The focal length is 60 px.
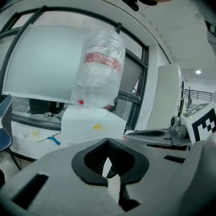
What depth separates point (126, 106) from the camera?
167.6cm

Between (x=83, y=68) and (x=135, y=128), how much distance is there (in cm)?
147.6

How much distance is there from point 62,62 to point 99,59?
80.3 centimetres

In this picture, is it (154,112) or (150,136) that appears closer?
(150,136)

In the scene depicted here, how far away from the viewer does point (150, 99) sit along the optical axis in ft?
3.720

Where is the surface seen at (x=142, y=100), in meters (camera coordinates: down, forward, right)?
(-0.169, 1.288, 0.747)

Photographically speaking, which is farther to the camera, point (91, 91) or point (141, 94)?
point (141, 94)

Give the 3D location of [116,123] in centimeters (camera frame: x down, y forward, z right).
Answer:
(7.4, 29.2, 3.8)

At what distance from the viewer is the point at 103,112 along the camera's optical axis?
0.328 metres

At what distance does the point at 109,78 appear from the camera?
0.908 feet

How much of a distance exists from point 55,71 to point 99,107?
85.4cm

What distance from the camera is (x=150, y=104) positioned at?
1.119 metres

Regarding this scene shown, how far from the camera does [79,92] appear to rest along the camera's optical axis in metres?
0.269

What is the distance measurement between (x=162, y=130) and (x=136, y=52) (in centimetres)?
179.8

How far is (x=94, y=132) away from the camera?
247 millimetres

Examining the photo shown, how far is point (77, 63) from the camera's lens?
0.723m

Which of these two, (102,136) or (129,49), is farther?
(129,49)
